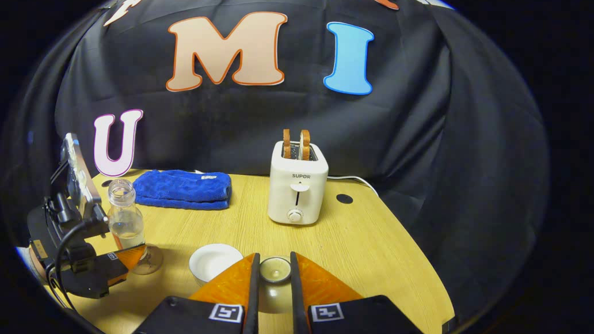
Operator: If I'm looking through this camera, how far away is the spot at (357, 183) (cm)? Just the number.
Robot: 70.2
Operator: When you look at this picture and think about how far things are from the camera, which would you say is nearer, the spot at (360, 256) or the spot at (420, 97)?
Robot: spot at (360, 256)
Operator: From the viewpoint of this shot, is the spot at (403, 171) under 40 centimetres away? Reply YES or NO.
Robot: NO
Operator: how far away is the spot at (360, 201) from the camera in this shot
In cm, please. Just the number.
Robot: 57.0
